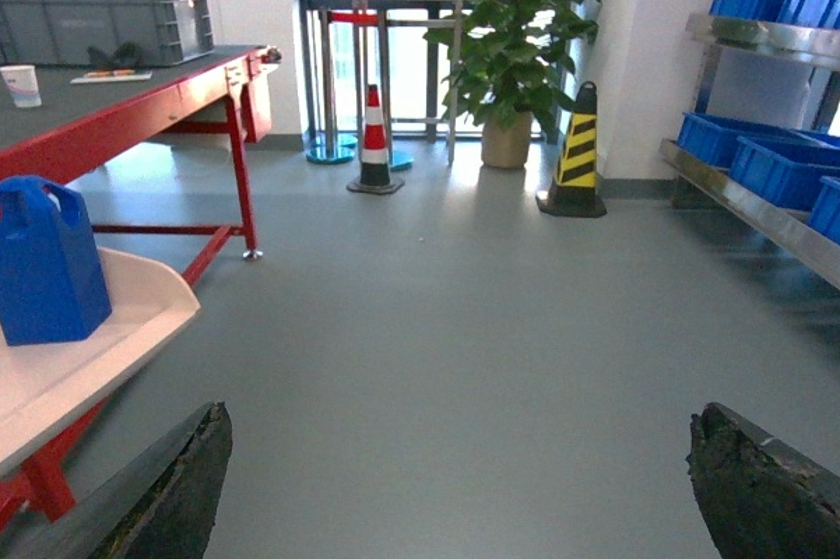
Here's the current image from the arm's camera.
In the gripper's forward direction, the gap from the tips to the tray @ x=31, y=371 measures 14.5 cm.
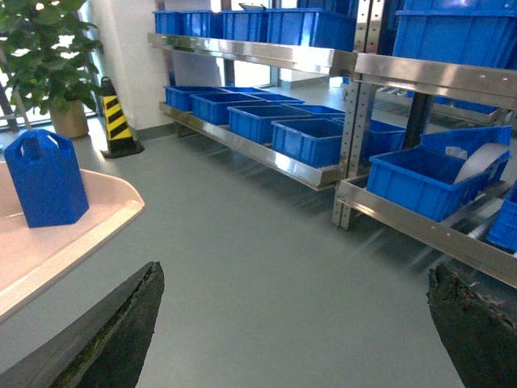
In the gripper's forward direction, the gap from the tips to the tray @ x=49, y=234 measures 15.5 cm.
